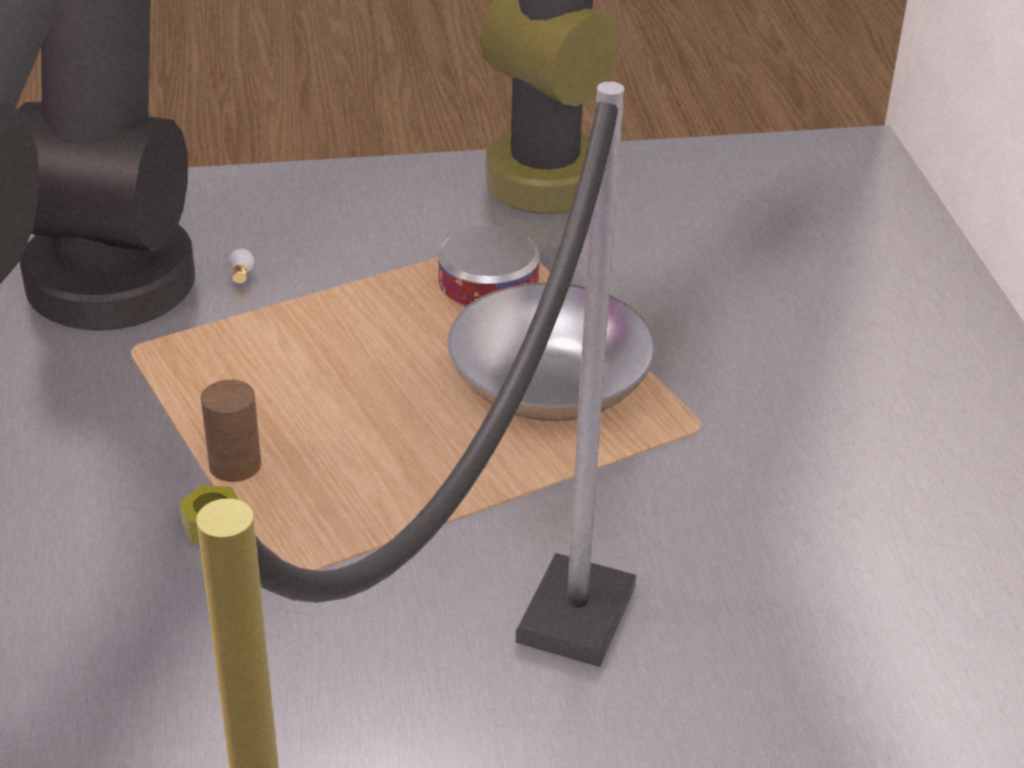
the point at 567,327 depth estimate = 1.33 m.
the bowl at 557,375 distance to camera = 1.30 m.
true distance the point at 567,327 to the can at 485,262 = 0.09 m.
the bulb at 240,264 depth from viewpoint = 1.39 m.
